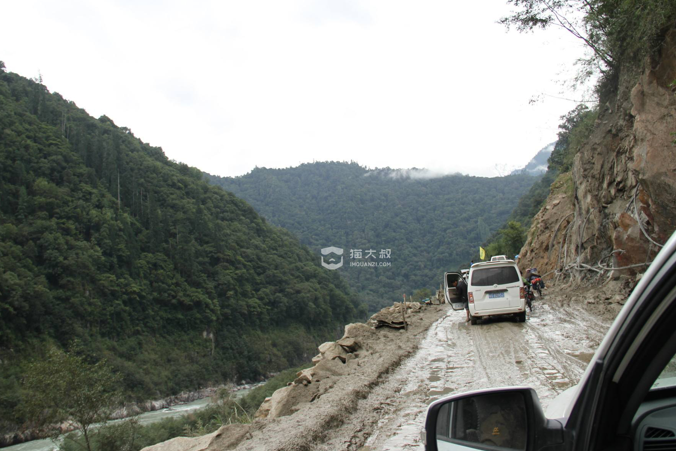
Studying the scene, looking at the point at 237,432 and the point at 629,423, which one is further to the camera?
the point at 237,432

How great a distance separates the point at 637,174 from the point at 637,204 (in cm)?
100

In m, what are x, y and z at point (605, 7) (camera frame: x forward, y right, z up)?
(16.62, 8.74, 7.13)

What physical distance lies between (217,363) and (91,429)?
179ft

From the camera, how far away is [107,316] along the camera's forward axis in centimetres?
7441

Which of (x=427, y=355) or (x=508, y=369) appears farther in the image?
(x=427, y=355)

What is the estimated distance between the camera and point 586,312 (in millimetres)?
14300

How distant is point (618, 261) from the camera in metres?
16.9

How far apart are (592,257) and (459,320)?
7.29 meters

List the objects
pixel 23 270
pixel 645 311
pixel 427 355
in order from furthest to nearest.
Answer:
pixel 23 270 > pixel 427 355 > pixel 645 311

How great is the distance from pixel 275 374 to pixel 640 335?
81.8 meters

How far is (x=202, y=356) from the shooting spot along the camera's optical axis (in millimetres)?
78567

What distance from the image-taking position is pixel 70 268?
7513 centimetres

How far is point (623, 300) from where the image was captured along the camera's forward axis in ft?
44.7

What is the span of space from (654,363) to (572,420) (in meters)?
0.27

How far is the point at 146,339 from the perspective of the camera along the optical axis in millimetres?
76677

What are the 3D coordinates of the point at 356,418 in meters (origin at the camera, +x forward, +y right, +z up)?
(5.96, 0.22, -2.33)

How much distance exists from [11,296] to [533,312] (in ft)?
218

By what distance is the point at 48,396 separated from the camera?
25.1 m

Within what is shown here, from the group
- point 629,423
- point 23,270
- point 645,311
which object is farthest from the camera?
point 23,270

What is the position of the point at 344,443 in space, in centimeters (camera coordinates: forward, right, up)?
(513, 7, -226)

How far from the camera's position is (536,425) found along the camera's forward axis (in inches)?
57.6

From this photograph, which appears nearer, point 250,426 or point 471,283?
point 250,426
